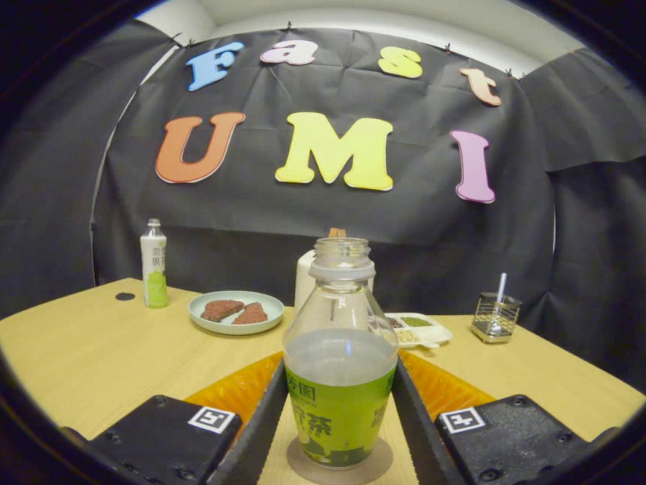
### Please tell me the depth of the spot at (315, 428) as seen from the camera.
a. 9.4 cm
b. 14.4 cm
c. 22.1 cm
a

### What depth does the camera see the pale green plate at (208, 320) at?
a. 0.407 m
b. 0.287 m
a

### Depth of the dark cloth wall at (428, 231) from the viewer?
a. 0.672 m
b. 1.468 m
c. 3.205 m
a

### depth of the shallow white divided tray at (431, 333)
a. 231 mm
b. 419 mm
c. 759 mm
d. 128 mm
b

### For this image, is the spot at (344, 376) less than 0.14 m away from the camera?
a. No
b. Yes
b

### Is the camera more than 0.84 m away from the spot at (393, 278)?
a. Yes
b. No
b

